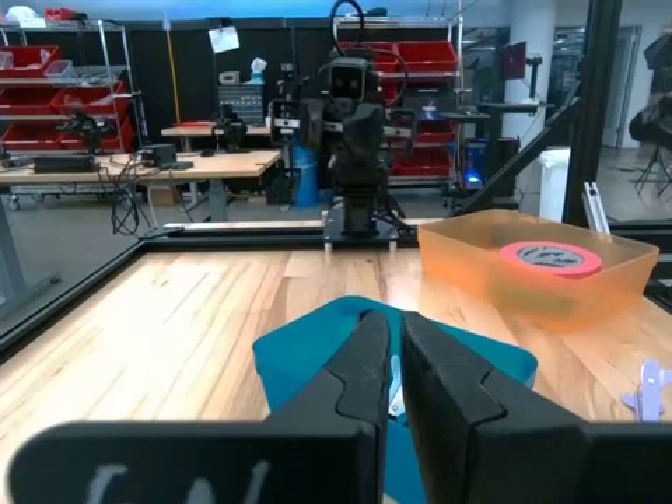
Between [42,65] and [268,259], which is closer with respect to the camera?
[268,259]

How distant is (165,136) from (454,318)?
4.377 metres

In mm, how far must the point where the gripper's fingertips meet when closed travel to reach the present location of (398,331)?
285

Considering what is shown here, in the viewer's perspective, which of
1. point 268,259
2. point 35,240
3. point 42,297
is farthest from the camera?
point 35,240

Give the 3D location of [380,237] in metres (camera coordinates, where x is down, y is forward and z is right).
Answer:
(-0.024, 0.753, 0.074)

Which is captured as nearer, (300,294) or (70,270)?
(300,294)

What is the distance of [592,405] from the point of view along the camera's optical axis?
0.366 m

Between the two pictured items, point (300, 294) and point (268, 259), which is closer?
point (300, 294)

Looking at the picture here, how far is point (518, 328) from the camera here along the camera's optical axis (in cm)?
49.0

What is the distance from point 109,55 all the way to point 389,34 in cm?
261.4

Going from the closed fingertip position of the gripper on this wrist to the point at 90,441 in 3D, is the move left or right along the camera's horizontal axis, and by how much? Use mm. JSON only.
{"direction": "left", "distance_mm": 34}

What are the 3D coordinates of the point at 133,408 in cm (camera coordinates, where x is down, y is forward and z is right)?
(13.2, 38.6, -17.0)

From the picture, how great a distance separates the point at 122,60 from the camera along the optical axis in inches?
170.26

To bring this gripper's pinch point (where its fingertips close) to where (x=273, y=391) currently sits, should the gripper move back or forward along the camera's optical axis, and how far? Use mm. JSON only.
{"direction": "forward", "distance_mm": 234}

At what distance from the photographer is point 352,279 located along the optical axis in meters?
0.641

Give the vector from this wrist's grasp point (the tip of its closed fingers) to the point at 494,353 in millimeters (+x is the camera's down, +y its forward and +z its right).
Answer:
(57, 230, 106)

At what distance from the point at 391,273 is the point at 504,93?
3557 mm

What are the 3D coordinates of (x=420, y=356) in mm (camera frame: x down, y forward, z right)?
(19, 82, 15)

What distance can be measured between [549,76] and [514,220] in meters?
3.489

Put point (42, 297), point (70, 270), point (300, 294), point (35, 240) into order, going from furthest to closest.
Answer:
point (35, 240), point (70, 270), point (42, 297), point (300, 294)

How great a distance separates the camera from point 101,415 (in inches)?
14.89

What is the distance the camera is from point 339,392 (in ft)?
0.219

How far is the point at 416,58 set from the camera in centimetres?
399.3

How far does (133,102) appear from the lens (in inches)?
174.53

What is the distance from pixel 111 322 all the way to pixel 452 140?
399.9 cm

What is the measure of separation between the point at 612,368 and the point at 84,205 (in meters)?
5.156

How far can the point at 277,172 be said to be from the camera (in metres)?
2.309
